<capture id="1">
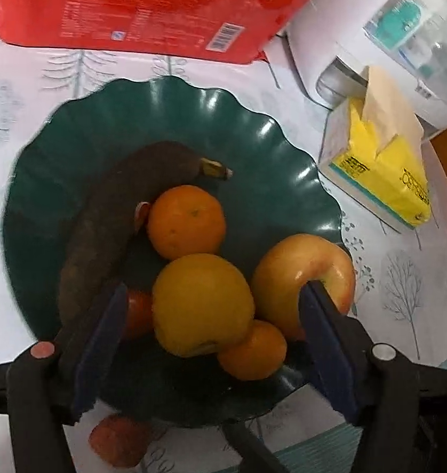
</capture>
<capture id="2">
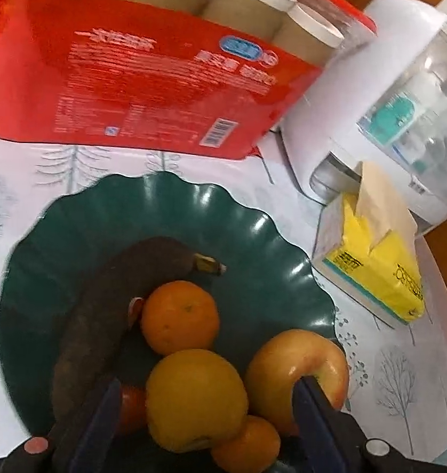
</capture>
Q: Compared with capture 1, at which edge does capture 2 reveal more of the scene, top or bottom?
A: Top.
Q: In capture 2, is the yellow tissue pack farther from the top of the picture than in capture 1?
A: Yes.
